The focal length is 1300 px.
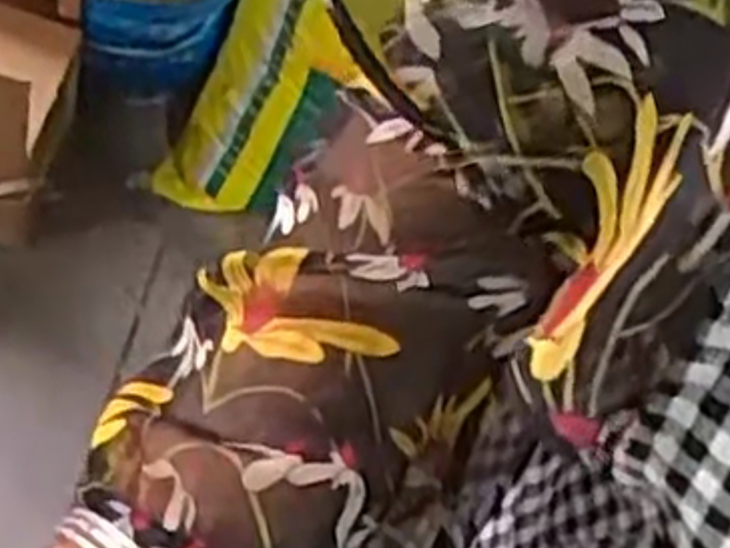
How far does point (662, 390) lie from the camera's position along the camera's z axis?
25.1 cm

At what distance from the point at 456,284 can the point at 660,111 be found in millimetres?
102

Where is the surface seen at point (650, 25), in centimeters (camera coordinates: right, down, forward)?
(5.1, -4.5, 24.2)

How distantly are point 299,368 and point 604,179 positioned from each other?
0.101m

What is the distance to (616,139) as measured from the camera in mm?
259

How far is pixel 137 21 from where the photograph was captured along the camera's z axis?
1473 millimetres

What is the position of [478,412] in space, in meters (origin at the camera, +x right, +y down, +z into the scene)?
(0.030, 0.037, 0.360)

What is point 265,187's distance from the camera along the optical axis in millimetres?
1515

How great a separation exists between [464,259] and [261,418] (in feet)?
0.211

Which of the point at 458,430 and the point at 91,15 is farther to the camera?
the point at 91,15

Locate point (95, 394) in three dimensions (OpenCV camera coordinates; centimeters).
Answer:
(-29.4, 13.2, 140.6)

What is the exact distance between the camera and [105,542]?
312mm

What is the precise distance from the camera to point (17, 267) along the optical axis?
144.4cm

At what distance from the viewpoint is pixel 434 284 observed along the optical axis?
334mm

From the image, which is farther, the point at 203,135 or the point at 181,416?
the point at 203,135

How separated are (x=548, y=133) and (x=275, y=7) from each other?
1.098 m

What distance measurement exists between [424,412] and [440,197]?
0.182 feet

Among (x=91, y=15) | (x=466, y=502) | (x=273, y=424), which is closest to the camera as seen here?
(x=273, y=424)

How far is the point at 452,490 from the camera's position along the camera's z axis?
359mm

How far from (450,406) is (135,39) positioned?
1212mm

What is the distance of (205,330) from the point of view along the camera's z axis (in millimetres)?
358

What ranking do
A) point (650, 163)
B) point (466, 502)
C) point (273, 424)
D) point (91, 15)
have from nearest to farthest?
1. point (650, 163)
2. point (273, 424)
3. point (466, 502)
4. point (91, 15)

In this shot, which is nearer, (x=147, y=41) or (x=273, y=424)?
(x=273, y=424)
